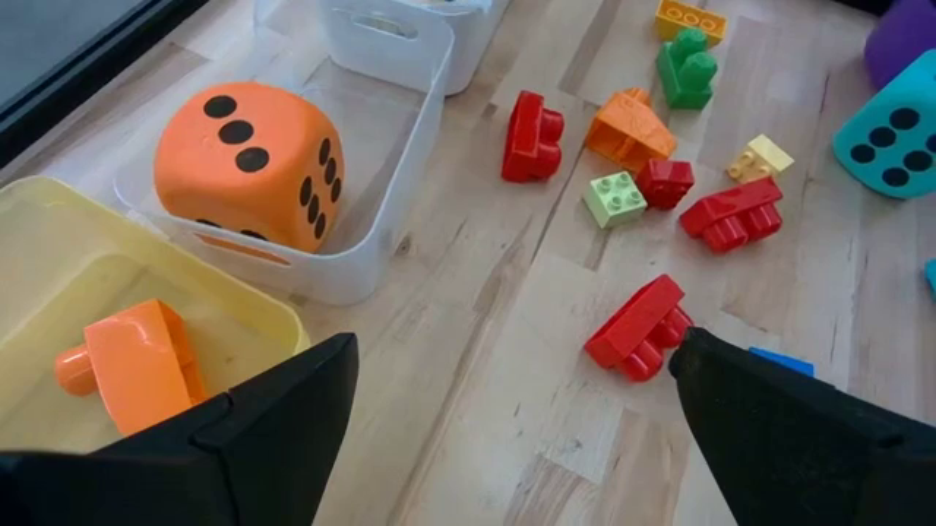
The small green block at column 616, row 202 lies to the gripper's right.
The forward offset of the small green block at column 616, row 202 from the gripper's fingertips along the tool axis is 23 cm.
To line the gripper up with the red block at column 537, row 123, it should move 4 cm to the right and 4 cm up.
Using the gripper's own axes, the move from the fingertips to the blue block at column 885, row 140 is 31 cm to the right, 2 cm up and 28 cm forward.
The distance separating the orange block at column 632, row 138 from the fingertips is 29 cm.
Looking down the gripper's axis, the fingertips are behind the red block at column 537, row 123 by 27 cm.
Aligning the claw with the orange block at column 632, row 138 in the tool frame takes 11 cm to the right and 3 cm up.
